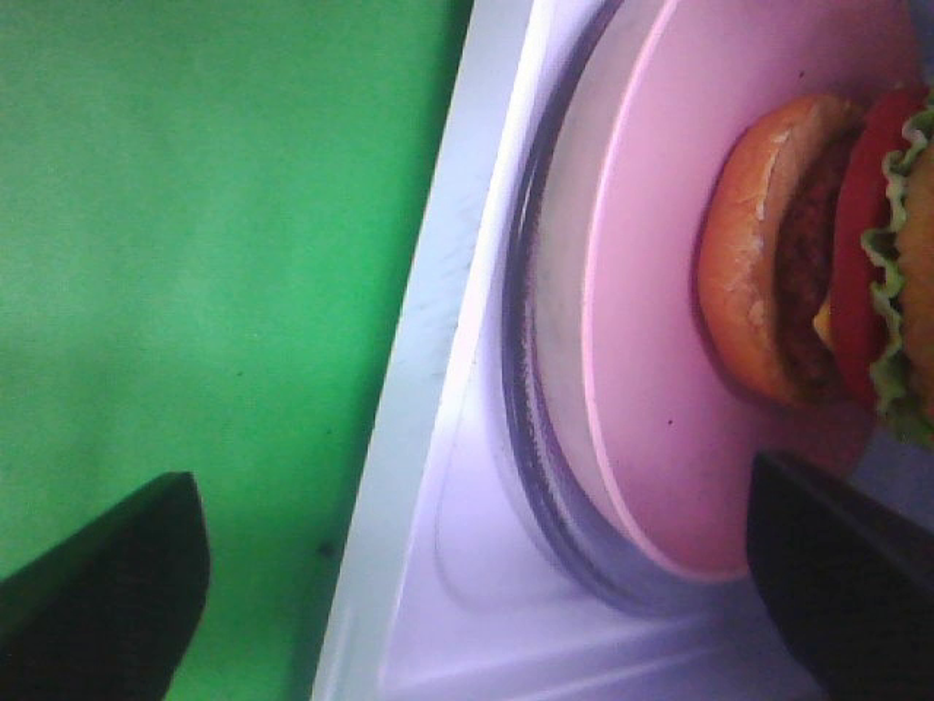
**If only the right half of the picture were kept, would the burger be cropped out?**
No

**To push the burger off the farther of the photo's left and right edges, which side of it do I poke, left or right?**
Right

